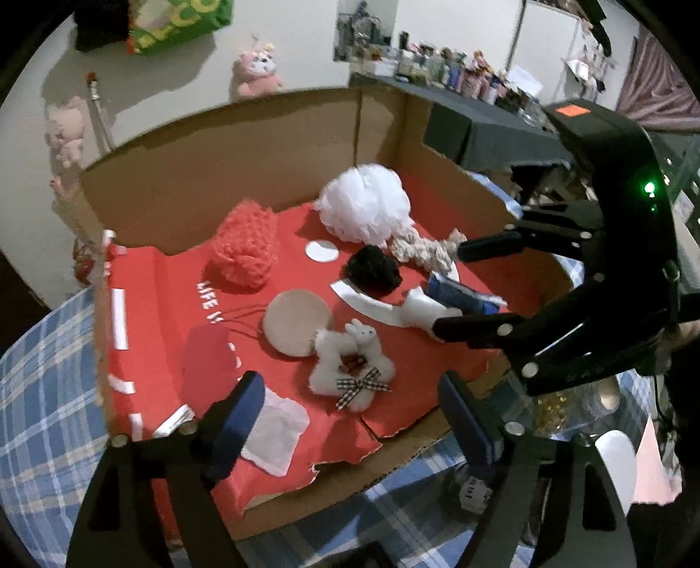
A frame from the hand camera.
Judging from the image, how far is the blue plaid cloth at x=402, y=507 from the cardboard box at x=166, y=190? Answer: 0.319 m.
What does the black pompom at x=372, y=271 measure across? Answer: 0.045 m.
